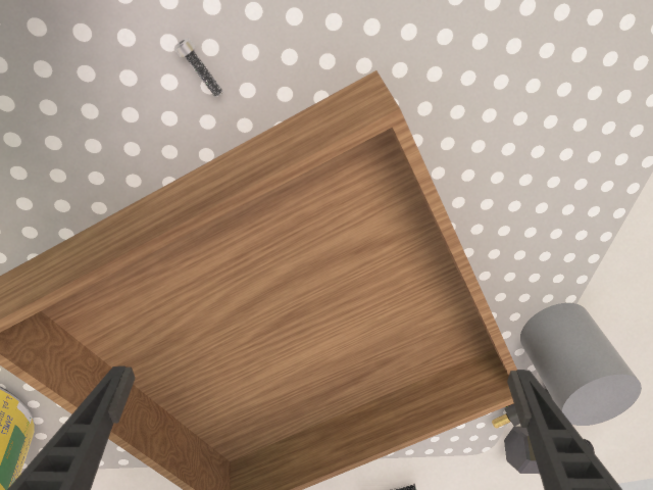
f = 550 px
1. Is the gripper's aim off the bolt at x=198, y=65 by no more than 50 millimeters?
no
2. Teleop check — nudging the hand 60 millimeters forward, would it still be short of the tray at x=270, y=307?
yes
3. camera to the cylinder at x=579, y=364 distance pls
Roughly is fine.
around 260 millimeters
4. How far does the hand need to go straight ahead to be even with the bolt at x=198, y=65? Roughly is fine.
around 79 millimeters
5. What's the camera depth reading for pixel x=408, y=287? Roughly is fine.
around 262 millimeters
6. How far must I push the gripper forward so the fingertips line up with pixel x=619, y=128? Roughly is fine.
around 111 millimeters
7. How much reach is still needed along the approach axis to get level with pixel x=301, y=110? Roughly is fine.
around 90 millimeters
